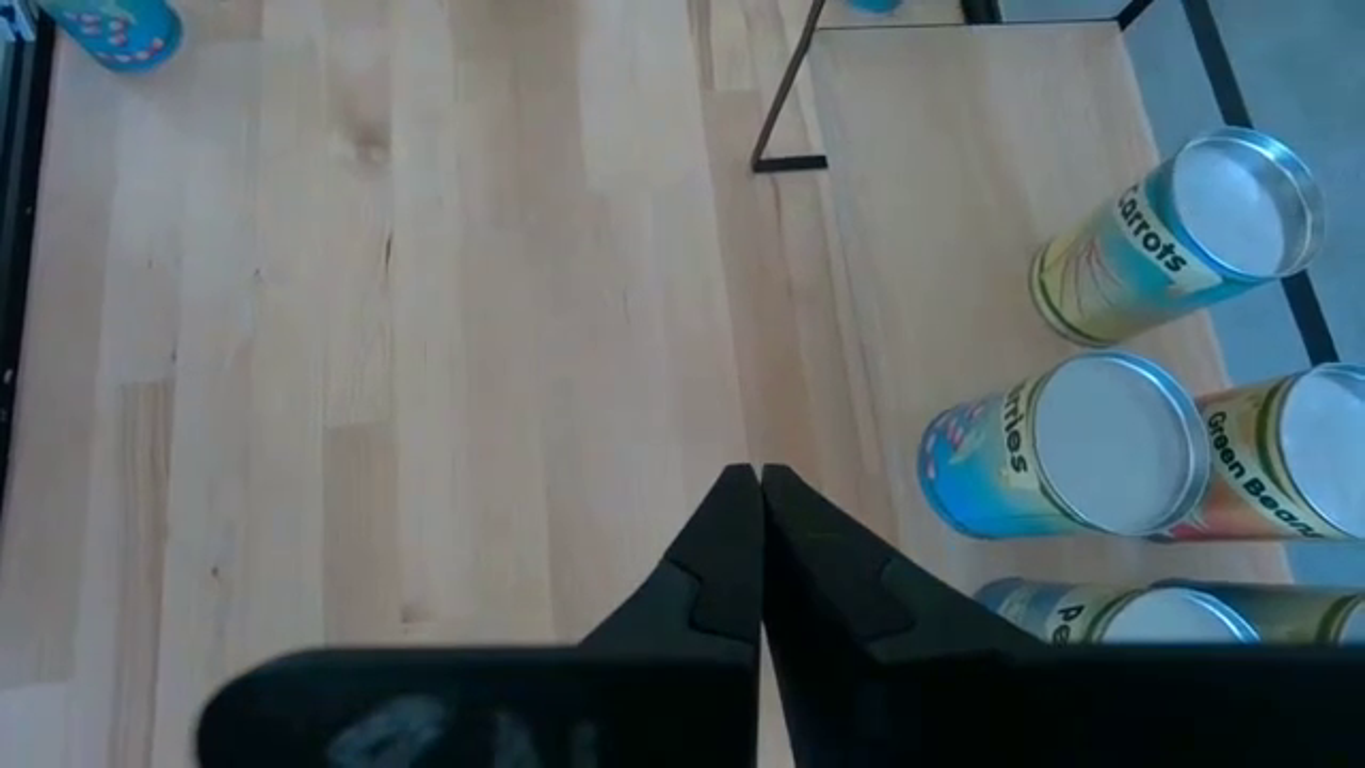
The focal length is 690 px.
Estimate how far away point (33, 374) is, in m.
0.446
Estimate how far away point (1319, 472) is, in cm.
25.2
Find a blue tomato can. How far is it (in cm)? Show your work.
Position in the image: (1069, 455)
Endpoints: (1064, 363), (1064, 532)
Size in pixels = 532 − 363 = 169 px
Real size ≈ 6.3 cm
Depth = focal length × real size ÷ size in pixels = 690 × 6.3 ÷ 169 = 25.7 cm
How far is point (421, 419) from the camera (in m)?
0.465
